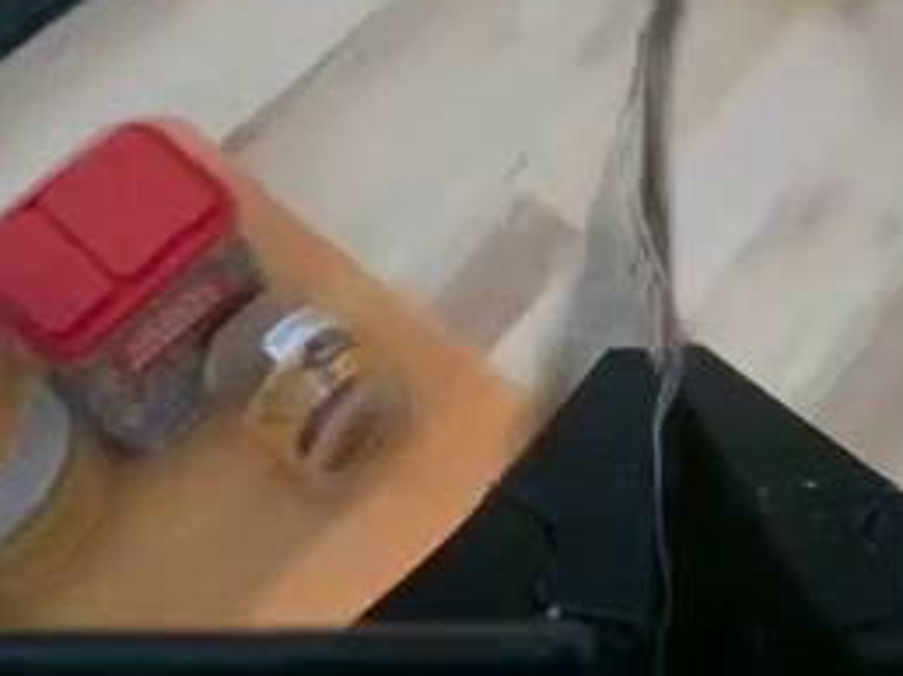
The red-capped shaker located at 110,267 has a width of 6.5 centimetres.
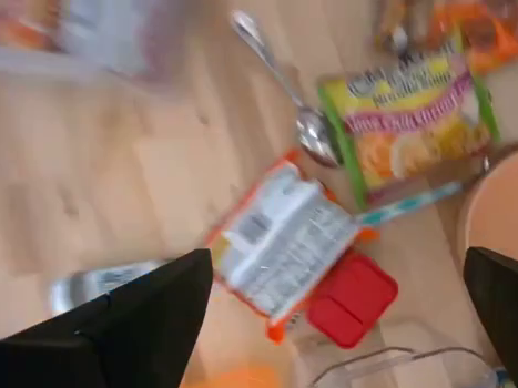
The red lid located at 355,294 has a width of 6.5 centimetres.
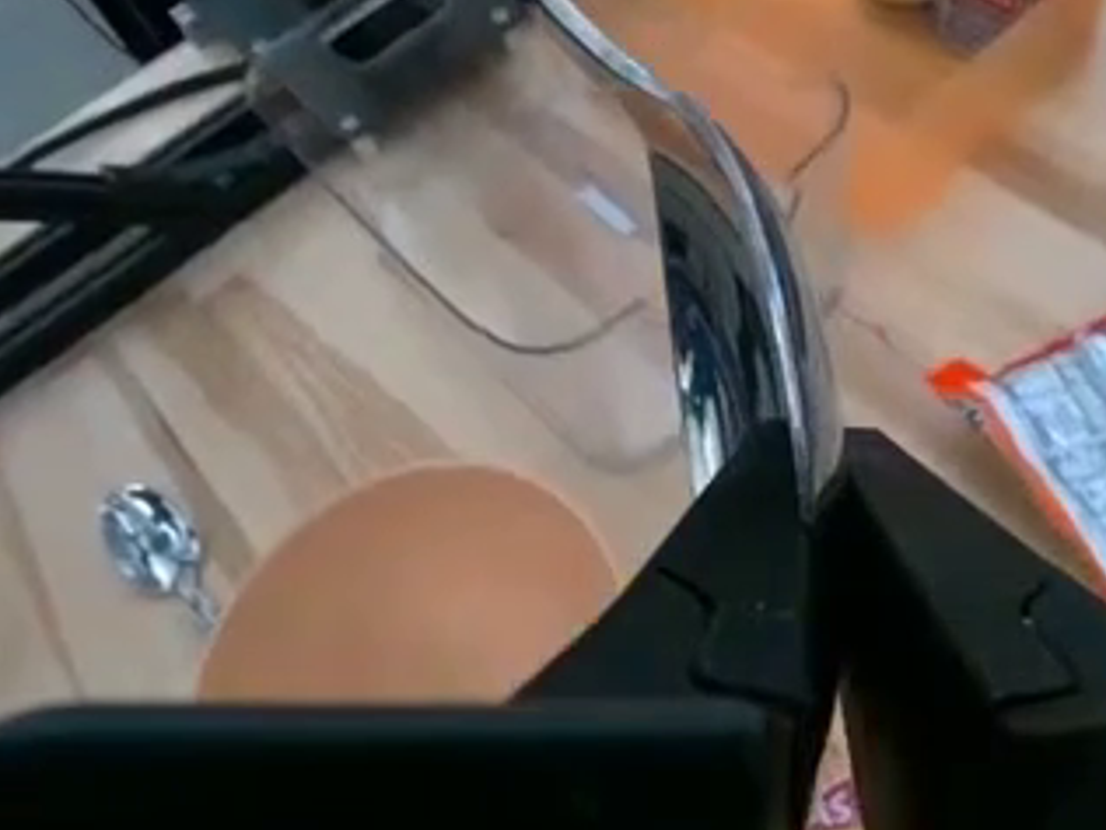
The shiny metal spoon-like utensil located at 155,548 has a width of 3.7 centimetres.
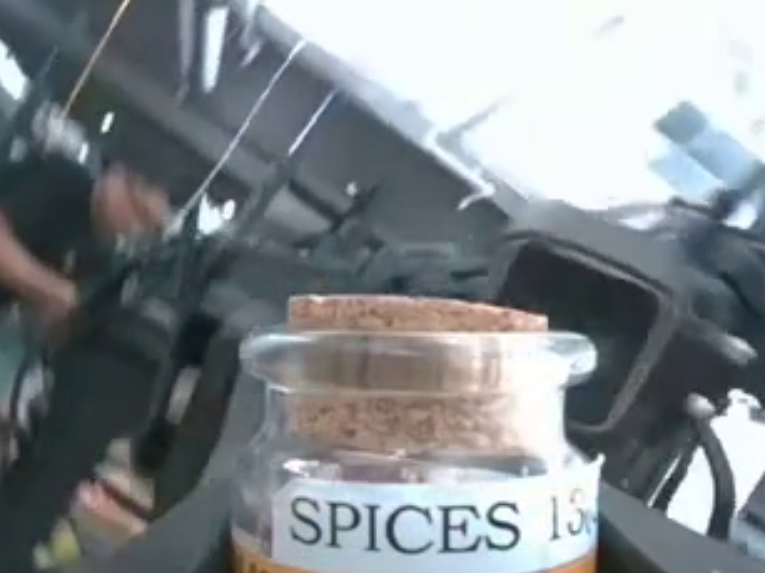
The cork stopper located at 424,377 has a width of 1.4 centimetres.
